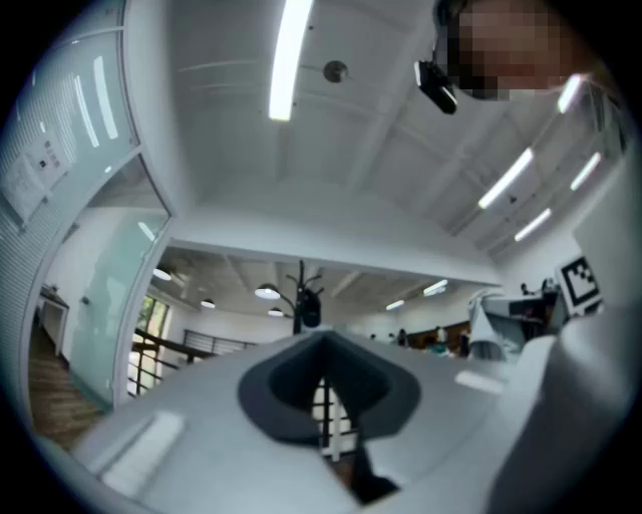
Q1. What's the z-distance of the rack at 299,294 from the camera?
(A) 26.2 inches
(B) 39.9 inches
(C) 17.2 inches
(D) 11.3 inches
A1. B

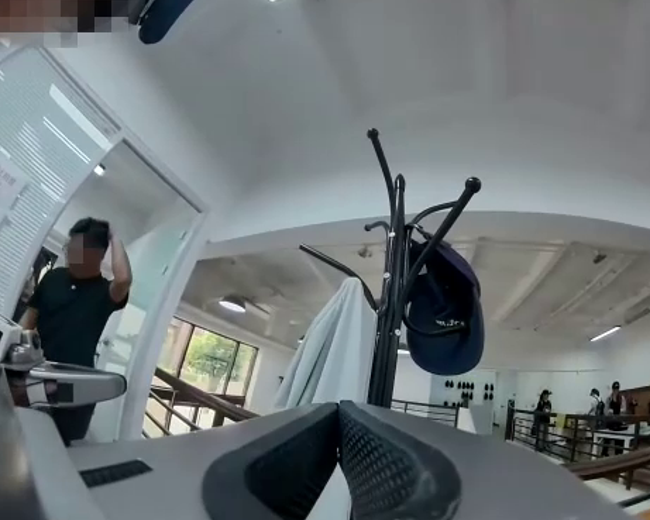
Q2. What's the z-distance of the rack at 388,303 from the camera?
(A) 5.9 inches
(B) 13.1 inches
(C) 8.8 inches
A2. B

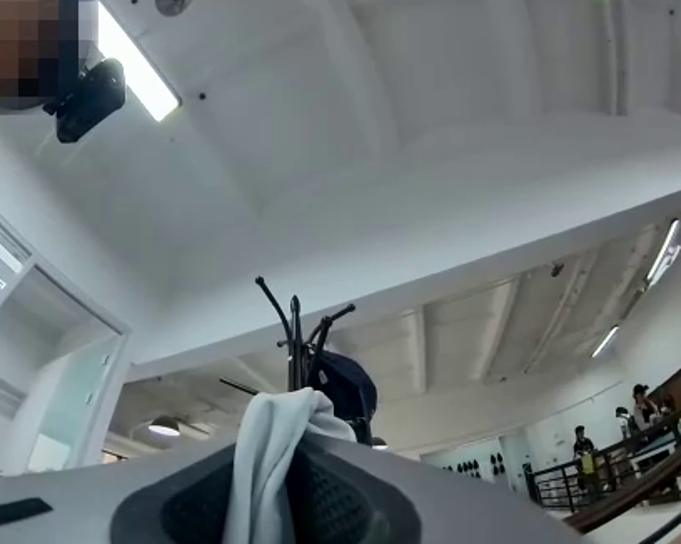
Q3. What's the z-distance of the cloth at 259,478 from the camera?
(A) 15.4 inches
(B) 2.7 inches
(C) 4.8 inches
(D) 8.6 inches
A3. B

